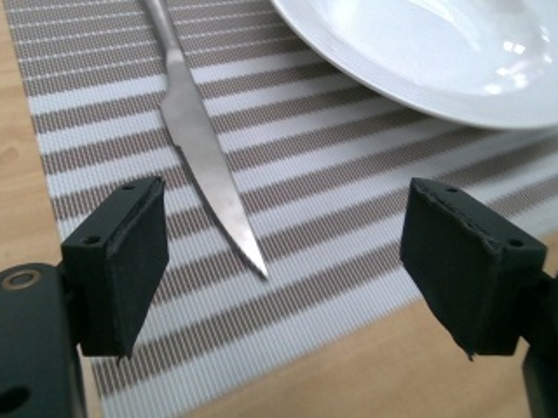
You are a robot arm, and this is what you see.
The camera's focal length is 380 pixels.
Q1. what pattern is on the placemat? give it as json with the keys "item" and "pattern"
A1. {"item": "placemat", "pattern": "stripes"}

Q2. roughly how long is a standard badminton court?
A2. a badminton court is about 13.4 metres long.

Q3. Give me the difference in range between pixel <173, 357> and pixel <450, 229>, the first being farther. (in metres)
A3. 0.045 m

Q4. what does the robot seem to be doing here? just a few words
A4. reaching for a table knife

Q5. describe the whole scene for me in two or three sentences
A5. a gripper with two black fingers is held over a wooden-looking table with a grey and white striped placemat on it. a metal knife lies on the mat between the fingers, pointing toward the gripper. part of a shiny white plate shows at the top right.

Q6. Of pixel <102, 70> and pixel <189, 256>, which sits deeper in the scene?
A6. pixel <102, 70>

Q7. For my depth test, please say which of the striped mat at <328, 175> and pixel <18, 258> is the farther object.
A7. the striped mat at <328, 175>

